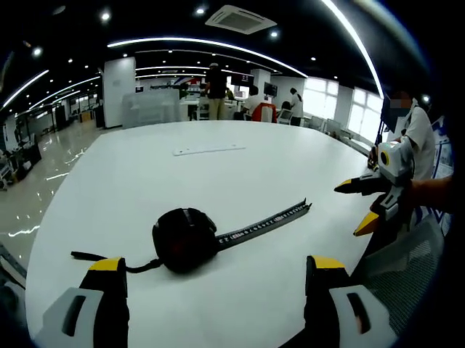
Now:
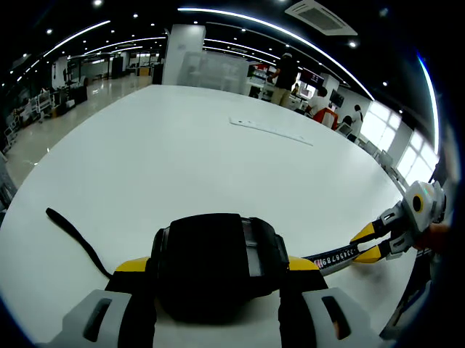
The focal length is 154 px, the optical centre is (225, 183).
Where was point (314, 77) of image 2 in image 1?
[244, 77]
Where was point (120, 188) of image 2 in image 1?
[121, 224]
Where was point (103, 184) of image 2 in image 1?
[108, 226]
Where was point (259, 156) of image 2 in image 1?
[201, 176]
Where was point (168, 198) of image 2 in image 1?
[153, 220]
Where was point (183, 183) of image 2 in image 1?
[159, 209]
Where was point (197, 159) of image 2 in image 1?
[162, 192]
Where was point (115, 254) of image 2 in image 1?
[134, 260]
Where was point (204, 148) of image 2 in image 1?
[164, 184]
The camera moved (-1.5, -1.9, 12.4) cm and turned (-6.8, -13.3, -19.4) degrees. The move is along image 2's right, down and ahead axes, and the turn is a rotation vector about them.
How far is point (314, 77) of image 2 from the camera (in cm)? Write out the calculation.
In image 1: (244, 77)
Lens distortion: too large to triangulate
Depth ≈ 369.6 cm
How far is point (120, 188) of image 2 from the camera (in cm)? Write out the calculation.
In image 1: (121, 224)
Lens distortion: too large to triangulate
Depth ≈ 16.8 cm
